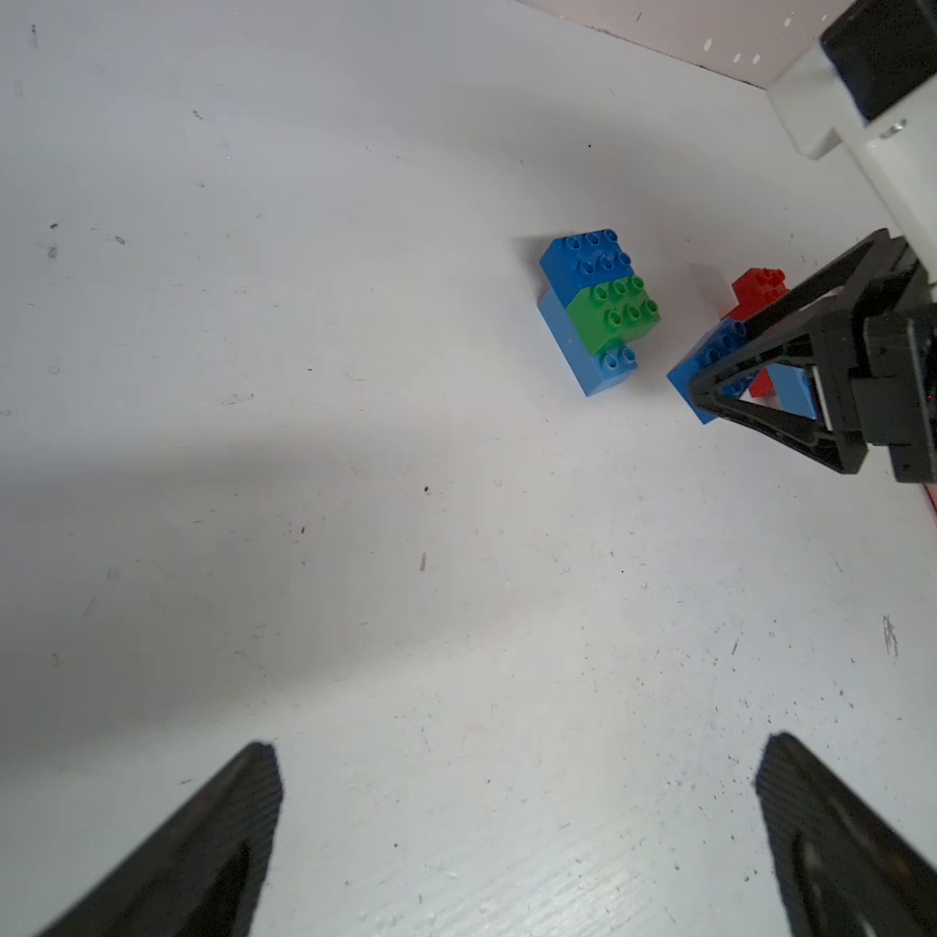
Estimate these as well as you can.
Prompt: depth from camera for the green brick seen at (614,311)
Response: 29.7 cm.

Prompt: Jaw opening for the green brick seen at (614,311)?
Response: 3.5 cm.

Prompt: Estimate depth: the blue brick seen at (582,260).
Response: 30.6 cm.

Prompt: In three-dimensional space, how far apart are the green brick seen at (614,311) and the blue brick seen at (582,260)?
Response: 3.6 cm.

